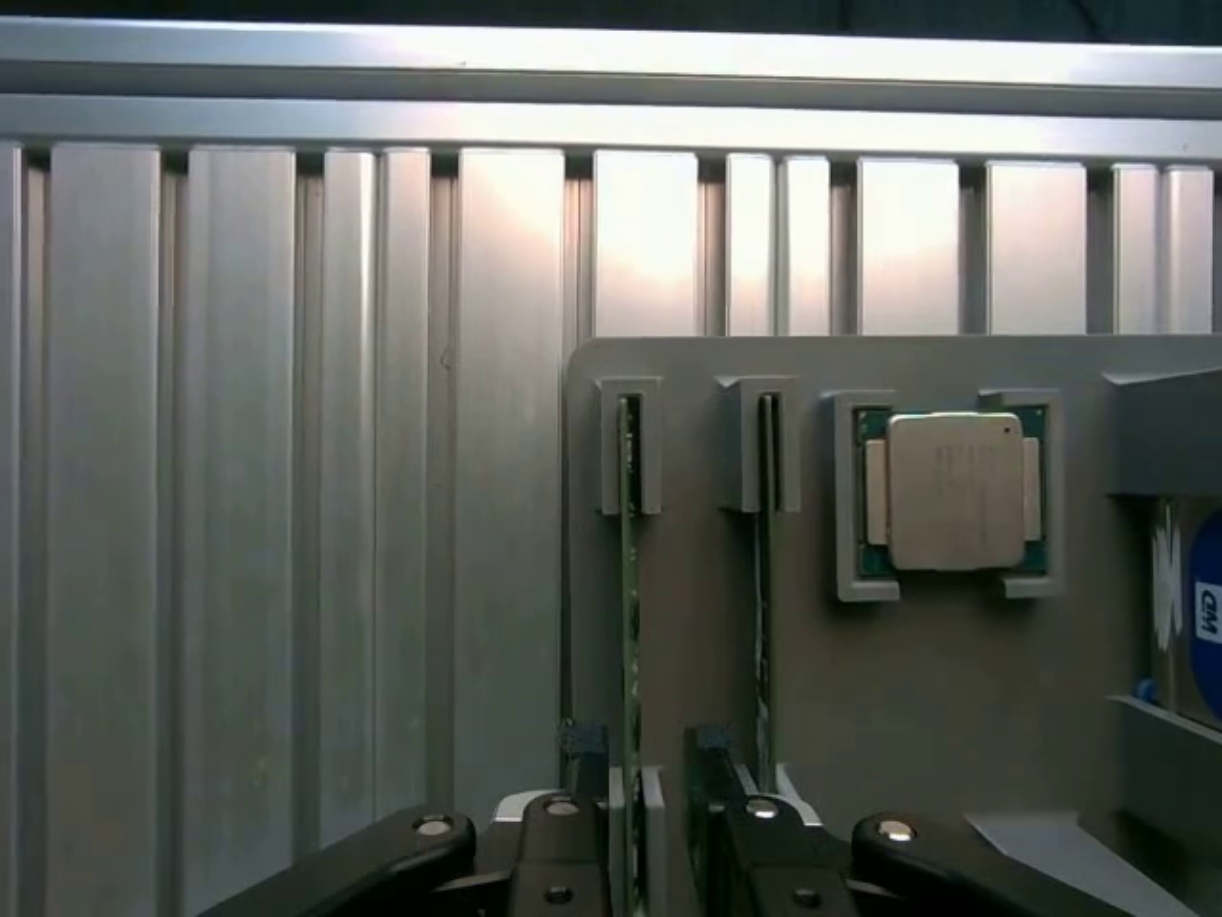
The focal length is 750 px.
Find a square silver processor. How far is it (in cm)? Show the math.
Location: (957, 516)
Edge pixels: (955, 413), (955, 570)
Size in pixels = 570 - 413 = 157 px
Real size ~ 4.3 cm
Distance = focal length * real size / size in pixels = 750 * 4.3 / 157 = 20.5 cm
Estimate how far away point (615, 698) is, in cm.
21.8
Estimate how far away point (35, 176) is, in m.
0.220
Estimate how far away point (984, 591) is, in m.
0.219
